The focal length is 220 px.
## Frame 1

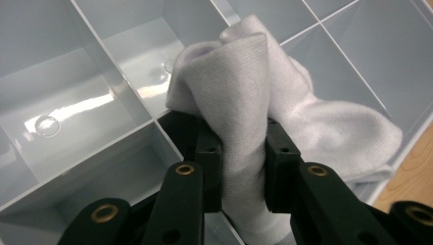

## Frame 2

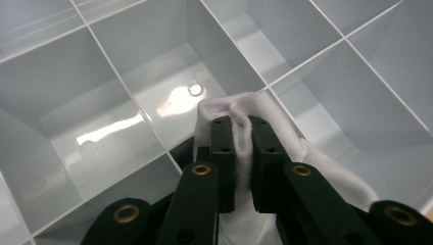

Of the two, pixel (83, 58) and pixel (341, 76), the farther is pixel (341, 76).
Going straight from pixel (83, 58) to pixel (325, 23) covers 258 mm.
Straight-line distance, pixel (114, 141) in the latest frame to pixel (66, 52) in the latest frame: 99 mm.
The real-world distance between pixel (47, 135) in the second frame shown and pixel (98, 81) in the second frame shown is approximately 78 mm.
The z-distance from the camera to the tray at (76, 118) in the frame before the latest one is 215 mm.
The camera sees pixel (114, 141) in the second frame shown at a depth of 244 mm.
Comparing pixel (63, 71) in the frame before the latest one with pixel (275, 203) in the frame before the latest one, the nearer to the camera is pixel (275, 203) in the frame before the latest one.
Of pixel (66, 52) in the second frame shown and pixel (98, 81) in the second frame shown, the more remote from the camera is pixel (98, 81) in the second frame shown.
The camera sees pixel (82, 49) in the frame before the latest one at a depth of 229 mm.
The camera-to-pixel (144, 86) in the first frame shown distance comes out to 244 mm.
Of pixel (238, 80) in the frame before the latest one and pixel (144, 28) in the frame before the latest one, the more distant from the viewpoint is pixel (144, 28) in the frame before the latest one.
